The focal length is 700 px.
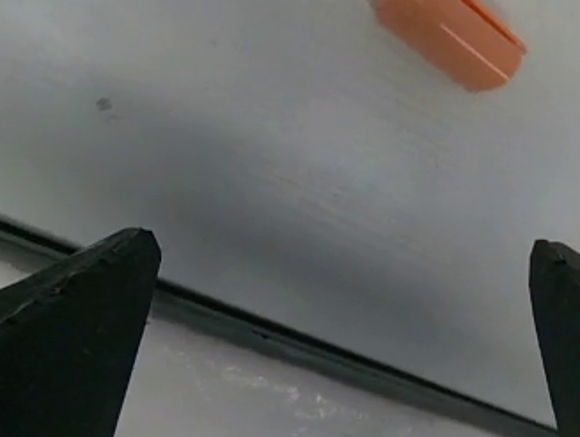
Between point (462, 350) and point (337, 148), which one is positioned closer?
point (337, 148)

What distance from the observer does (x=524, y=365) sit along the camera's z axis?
274 mm

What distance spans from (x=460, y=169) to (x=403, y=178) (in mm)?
20

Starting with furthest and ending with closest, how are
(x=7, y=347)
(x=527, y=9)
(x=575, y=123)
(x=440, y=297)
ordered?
(x=440, y=297), (x=575, y=123), (x=527, y=9), (x=7, y=347)

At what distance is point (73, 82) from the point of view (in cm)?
19.6

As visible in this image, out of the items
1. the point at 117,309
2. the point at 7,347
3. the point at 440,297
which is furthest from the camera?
the point at 440,297

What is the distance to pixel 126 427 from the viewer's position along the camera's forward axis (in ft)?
0.825

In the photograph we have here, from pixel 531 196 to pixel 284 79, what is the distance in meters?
0.097

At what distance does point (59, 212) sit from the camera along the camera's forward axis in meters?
0.215

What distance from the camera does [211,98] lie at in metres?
0.203

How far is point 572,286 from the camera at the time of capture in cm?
11.5

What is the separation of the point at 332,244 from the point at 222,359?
0.180 ft

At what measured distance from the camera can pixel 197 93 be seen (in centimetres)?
20.2

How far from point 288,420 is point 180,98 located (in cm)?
12.8

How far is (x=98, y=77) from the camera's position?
0.643ft

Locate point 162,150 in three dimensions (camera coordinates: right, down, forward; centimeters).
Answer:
(-3.7, -2.0, 20.9)

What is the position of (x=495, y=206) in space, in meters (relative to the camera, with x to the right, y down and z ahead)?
(0.071, -0.004, 0.235)

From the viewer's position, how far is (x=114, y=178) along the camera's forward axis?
0.695 feet

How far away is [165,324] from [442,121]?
0.111 m

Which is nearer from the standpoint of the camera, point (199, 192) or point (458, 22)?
point (458, 22)

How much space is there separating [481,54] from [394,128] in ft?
0.126

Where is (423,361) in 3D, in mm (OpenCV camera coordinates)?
(51, 54, 265)

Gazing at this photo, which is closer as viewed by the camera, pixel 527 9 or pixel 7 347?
pixel 7 347
